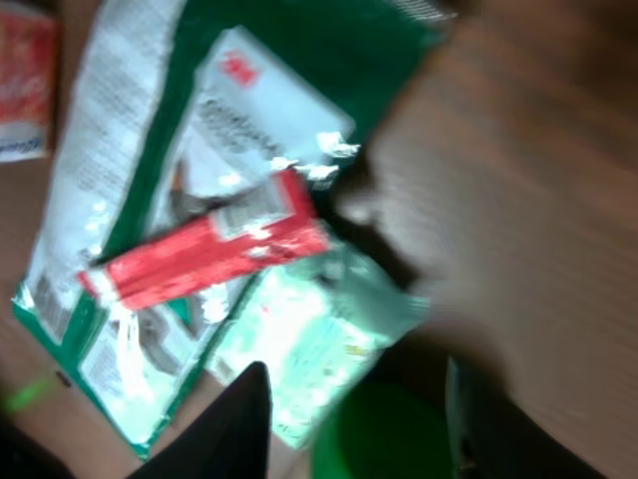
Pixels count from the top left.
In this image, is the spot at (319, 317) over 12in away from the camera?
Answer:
nope
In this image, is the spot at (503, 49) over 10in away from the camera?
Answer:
nope
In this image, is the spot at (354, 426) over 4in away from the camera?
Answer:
yep
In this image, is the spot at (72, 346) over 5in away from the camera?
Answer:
yep
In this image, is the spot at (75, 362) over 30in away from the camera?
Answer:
nope
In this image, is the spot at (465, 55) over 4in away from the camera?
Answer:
yep
